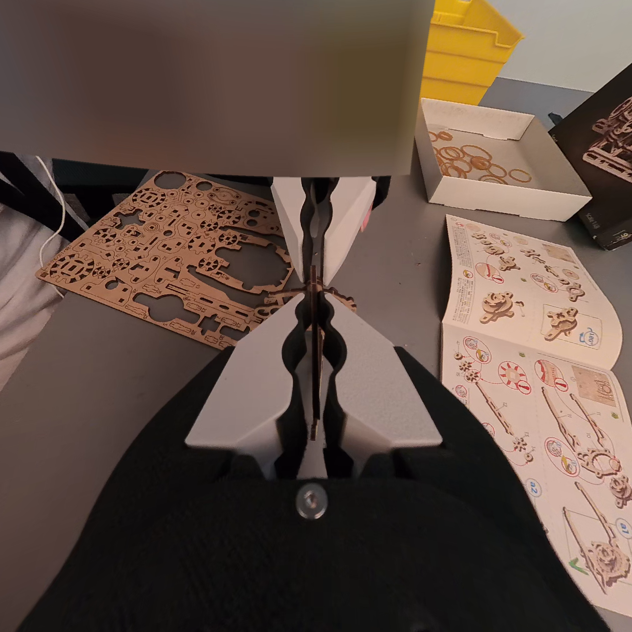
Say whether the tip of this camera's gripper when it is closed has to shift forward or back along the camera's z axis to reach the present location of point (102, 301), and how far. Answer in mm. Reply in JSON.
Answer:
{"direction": "forward", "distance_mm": 49}

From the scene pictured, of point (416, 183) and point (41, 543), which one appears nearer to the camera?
point (41, 543)

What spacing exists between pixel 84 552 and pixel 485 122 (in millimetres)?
553

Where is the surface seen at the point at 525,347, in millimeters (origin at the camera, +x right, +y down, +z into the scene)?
(175, 26, 221)

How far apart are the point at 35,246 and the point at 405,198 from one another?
14.74 inches

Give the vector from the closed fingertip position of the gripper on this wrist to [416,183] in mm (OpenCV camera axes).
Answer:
(125, -150, 172)

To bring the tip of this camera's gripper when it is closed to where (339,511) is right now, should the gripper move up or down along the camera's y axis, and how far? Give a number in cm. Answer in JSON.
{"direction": "down", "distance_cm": 4.9}

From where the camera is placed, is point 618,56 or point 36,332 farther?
point 618,56

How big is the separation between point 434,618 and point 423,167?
39.1 cm

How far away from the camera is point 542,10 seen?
1.894 m

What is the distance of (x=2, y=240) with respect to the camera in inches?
8.76

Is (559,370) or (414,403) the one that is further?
(559,370)

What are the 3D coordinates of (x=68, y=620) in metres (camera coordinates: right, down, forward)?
(-0.035, 0.043, 0.038)

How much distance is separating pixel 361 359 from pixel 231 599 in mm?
63

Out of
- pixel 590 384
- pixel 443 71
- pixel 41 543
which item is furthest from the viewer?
pixel 443 71

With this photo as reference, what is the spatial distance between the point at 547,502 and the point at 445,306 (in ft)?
0.480

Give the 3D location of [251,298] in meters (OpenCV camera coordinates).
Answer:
(-0.054, -0.014, 0.220)

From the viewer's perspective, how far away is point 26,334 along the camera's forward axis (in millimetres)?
239

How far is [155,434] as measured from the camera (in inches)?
2.61

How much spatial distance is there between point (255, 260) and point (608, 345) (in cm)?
30.3

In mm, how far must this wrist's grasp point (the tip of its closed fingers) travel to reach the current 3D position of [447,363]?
127

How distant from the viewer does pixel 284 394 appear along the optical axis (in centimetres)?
7.6

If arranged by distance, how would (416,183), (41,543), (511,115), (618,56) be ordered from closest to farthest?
(41,543)
(416,183)
(511,115)
(618,56)

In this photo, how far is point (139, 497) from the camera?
0.178 feet

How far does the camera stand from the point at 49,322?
0.627ft

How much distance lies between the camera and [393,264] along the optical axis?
0.833 feet

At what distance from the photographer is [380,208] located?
0.964 ft
